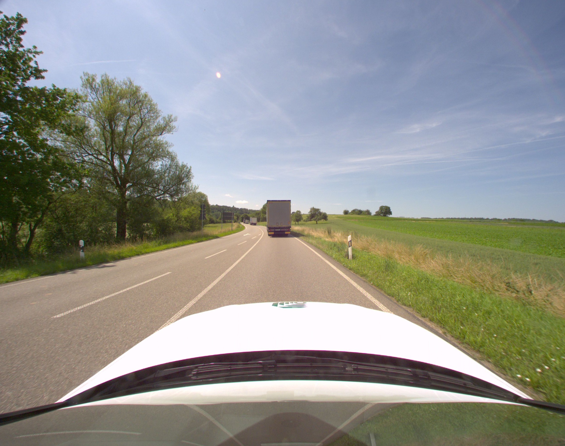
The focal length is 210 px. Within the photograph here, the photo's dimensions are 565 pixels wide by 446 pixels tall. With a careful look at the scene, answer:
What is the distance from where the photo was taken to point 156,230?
26.1 meters

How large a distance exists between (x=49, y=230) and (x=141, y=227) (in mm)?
8495

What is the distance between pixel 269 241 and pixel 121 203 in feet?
49.5

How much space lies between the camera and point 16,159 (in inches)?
377

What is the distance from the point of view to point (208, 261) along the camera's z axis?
8767mm

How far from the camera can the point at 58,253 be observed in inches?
560

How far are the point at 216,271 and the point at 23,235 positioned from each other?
17459mm

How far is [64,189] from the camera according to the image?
975cm

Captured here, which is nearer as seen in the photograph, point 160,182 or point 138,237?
point 138,237

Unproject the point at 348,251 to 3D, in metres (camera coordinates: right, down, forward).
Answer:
(2.59, 1.24, 8.82)

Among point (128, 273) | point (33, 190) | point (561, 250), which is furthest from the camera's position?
point (561, 250)

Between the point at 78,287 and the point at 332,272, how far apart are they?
21.9 ft

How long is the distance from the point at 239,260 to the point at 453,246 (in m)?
18.6

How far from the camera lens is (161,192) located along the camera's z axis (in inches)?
906

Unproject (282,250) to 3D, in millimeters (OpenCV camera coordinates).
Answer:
(-193, 1566, 11563)

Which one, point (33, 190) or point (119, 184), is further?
point (119, 184)

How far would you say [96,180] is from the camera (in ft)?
57.9

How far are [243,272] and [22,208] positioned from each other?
477 inches

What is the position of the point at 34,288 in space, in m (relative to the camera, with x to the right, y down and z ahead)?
(-6.37, 1.67, 5.35)

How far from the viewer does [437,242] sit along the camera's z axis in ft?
66.8

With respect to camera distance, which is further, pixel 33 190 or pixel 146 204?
pixel 146 204

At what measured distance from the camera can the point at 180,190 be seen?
24.5m

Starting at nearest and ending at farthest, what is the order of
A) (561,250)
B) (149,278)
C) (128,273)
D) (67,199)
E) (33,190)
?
(149,278) < (128,273) < (33,190) < (67,199) < (561,250)
